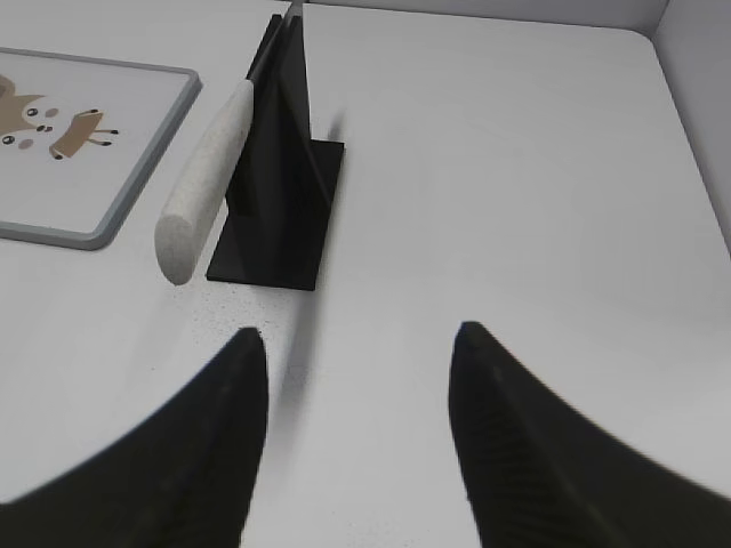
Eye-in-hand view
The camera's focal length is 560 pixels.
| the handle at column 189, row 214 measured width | 0.022 metres. |
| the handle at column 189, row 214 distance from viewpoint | 0.247 metres. |
